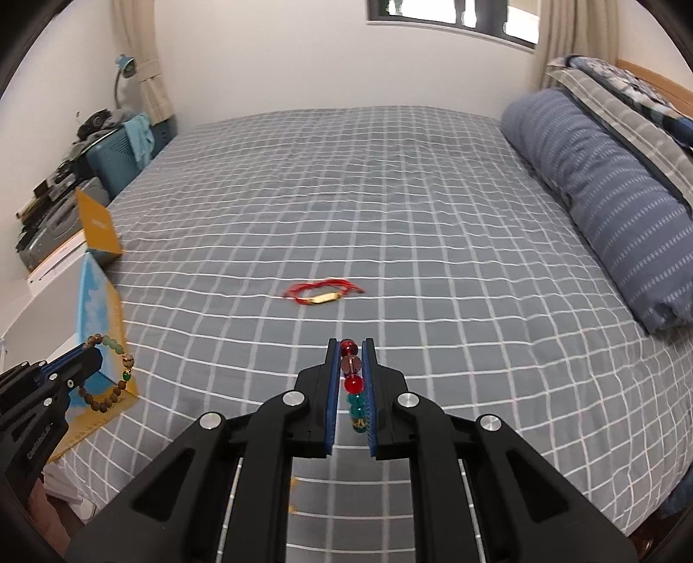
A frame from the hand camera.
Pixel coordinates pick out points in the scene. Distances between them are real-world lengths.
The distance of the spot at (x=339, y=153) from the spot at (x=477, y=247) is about 0.500m.
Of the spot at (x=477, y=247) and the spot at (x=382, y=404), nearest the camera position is the spot at (x=382, y=404).
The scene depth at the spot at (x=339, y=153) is 0.715m.
